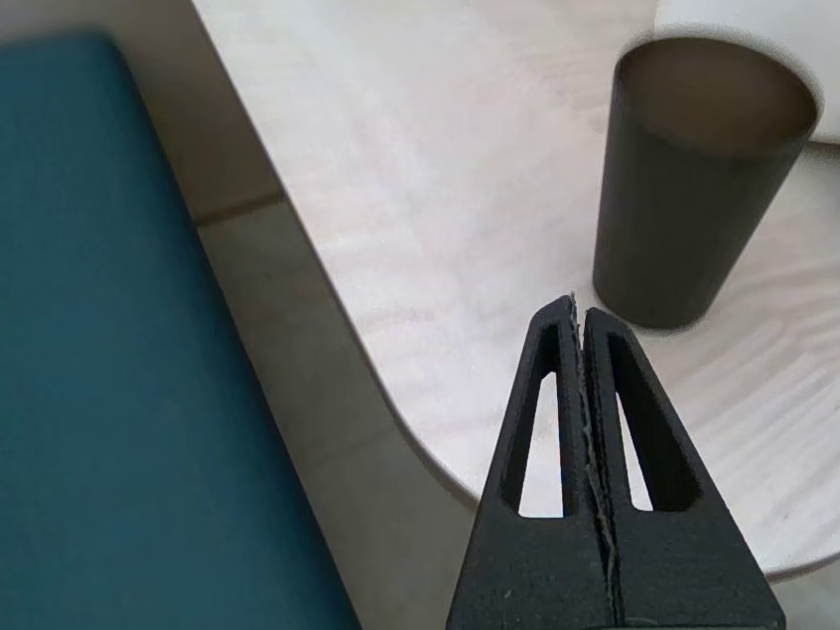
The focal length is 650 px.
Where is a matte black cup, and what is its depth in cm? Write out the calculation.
Position in the image: (715, 109)
Edge pixels: (607, 135), (758, 222)
Span in pixels = sqrt((758 - 607)**2 + (222 - 135)**2) = 174 px
Real span ~ 7.0 cm
Distance = focal length * real span / span in pixels = 650 * 7.0 / 174 = 26.1 cm
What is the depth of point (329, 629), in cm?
51.7
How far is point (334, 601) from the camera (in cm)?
53.5
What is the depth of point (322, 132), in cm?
41.1
